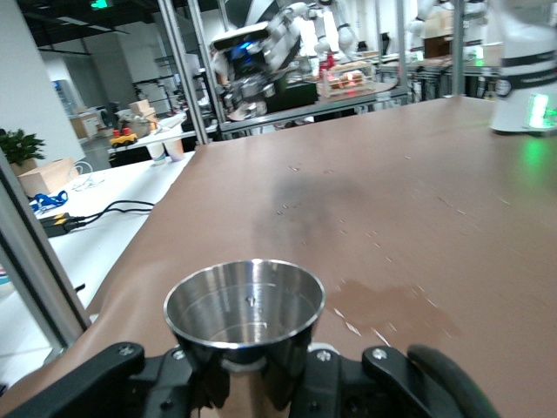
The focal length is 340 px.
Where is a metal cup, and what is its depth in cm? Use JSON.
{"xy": [240, 317], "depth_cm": 13.9}
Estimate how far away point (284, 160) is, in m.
1.072
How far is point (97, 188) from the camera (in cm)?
122.9
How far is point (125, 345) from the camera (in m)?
0.105
